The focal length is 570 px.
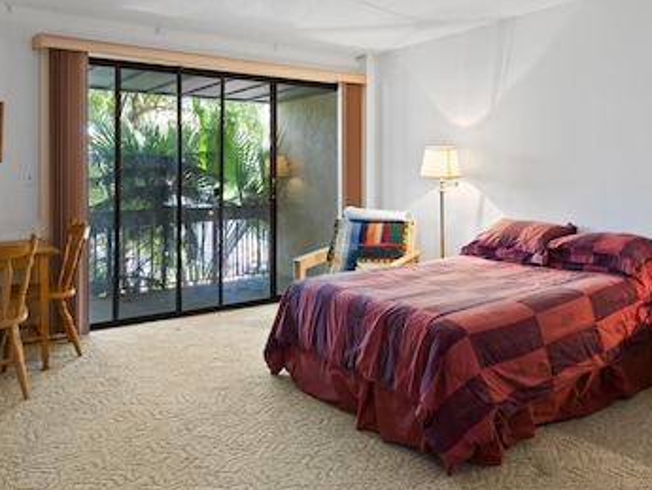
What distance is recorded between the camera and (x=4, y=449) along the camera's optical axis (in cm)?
270

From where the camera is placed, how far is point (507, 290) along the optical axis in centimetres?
301

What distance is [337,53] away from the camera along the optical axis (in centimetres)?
556

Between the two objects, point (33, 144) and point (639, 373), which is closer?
point (639, 373)

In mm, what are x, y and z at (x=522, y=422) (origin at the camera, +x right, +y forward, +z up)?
(900, 2632, -798)

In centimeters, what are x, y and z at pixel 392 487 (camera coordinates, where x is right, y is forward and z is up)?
(27, 233, -94)

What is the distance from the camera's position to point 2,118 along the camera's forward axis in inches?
163

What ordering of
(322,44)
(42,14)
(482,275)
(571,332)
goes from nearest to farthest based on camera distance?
(571,332), (482,275), (42,14), (322,44)

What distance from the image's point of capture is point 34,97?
4.24 meters

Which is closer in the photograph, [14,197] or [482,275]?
[482,275]

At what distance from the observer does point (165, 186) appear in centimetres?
484

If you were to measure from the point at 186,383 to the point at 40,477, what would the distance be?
1.06 meters

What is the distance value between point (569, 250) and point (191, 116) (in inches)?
127

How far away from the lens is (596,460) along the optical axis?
2.47 metres

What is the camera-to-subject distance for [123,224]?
4.71m

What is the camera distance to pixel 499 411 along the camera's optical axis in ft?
8.01

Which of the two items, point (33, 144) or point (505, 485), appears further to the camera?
point (33, 144)

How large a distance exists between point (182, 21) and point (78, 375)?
2.71 m

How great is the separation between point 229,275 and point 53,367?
6.04 ft

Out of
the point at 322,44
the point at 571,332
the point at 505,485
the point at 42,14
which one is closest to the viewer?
the point at 505,485

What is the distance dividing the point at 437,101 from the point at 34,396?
3.74 m

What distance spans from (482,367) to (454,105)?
2.95 metres

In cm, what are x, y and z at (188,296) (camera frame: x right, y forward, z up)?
(-120, 510, -43)
